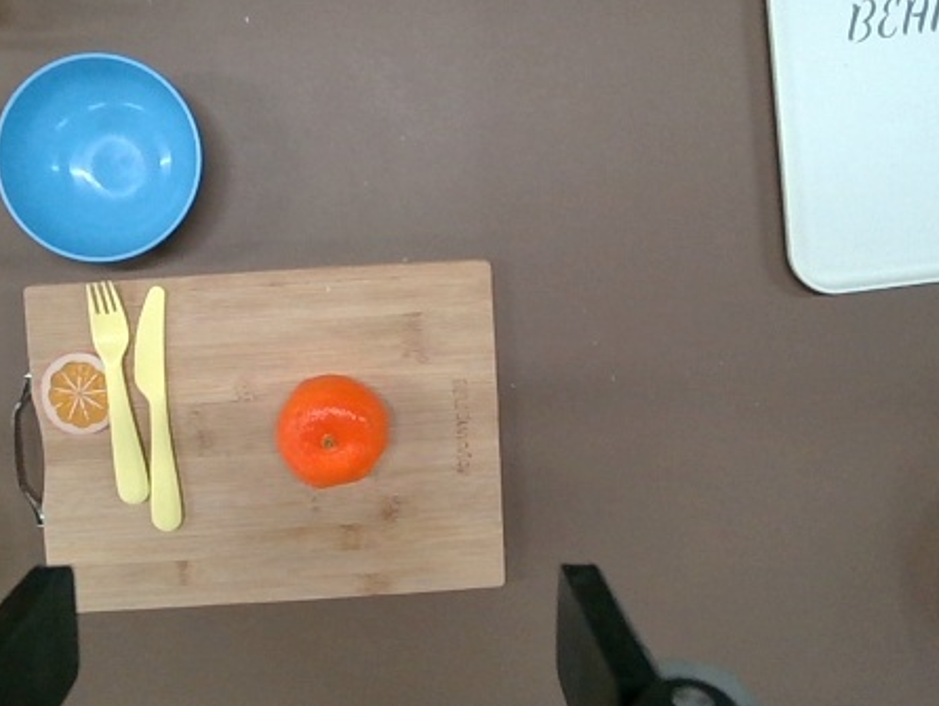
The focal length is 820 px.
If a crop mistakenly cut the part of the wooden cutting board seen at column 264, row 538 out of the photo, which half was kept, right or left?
right
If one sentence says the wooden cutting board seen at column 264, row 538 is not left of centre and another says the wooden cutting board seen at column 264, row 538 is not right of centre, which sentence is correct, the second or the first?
the second
